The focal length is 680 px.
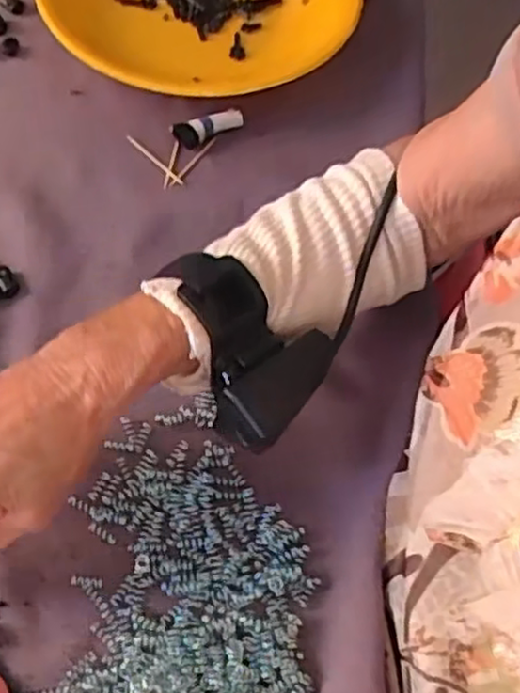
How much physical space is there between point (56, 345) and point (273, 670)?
7.43 inches

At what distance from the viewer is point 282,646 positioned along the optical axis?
0.342 m

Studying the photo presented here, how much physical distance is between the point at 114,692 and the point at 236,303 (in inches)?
7.70

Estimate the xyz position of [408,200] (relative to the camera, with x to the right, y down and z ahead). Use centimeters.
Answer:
(7.0, -7.3, 36.9)

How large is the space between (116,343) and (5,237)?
174 millimetres

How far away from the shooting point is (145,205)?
1.522ft

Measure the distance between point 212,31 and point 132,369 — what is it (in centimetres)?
36.4

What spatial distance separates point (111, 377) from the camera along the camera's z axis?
0.982 ft

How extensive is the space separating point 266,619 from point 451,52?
1971 mm

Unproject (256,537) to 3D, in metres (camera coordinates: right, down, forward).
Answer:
(-0.005, 0.102, 0.368)

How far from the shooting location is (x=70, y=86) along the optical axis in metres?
0.508

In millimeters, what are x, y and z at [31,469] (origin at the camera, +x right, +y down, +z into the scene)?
(-98, 52, 276)

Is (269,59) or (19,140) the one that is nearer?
(19,140)

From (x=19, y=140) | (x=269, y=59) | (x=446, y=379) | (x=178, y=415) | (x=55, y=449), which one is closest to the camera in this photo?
(x=55, y=449)

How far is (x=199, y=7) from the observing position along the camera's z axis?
0.560 m

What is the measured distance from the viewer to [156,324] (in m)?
0.318

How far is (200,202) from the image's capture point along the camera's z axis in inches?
18.57

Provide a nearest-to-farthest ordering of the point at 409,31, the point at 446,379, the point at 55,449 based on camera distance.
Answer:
the point at 55,449
the point at 446,379
the point at 409,31

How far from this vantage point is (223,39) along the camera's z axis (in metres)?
0.554

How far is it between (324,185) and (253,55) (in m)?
0.222

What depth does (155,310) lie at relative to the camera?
0.323 metres

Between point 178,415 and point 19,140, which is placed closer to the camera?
point 178,415

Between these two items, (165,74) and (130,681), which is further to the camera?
(165,74)
